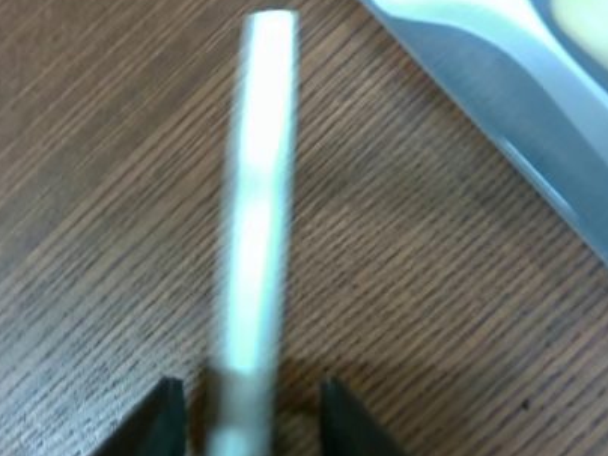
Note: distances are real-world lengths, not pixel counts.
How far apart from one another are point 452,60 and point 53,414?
12.0 centimetres

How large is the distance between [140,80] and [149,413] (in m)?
0.08

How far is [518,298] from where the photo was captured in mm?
106

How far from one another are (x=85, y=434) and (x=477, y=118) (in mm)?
112

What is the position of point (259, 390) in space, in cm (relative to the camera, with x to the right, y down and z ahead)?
(-1.0, 3.4, 10.2)

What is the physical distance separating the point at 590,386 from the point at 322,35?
0.10m

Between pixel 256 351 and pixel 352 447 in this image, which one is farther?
pixel 256 351

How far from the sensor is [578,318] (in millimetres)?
105

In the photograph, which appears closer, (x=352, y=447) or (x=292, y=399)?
(x=352, y=447)

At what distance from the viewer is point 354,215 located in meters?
0.11

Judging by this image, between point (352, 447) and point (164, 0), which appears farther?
point (164, 0)

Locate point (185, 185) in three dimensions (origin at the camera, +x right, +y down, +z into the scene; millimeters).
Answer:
(-28, -10, 113)

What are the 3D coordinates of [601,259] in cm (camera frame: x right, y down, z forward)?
(6.1, 0.7, 10.6)

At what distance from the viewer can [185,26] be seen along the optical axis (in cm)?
12.1

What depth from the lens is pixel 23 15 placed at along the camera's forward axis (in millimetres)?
124

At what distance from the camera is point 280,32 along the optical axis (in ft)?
0.39

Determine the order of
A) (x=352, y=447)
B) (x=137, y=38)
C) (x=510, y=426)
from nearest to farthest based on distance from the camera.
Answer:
(x=352, y=447) < (x=510, y=426) < (x=137, y=38)

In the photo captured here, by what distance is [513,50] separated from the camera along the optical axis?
0.11 m

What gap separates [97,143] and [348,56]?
0.07 meters

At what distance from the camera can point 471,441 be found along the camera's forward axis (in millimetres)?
101

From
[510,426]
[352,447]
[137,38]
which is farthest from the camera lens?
[137,38]

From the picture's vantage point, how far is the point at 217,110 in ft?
0.38

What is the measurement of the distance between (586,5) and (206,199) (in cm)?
9.4
